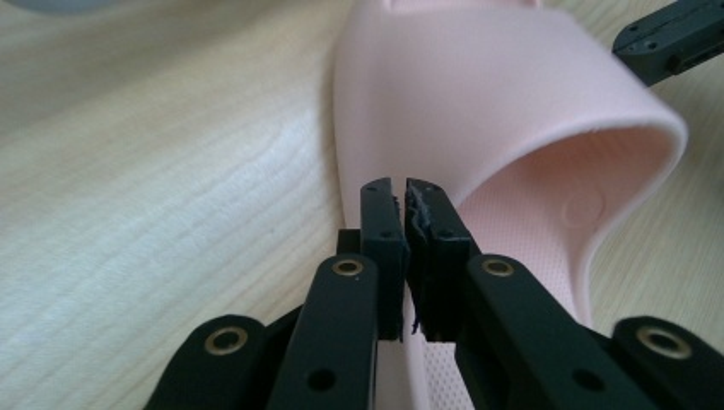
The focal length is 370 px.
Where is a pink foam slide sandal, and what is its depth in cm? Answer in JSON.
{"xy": [490, 106], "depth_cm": 11.2}
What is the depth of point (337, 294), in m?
0.064
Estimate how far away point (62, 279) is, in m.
0.114
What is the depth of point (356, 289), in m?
0.065
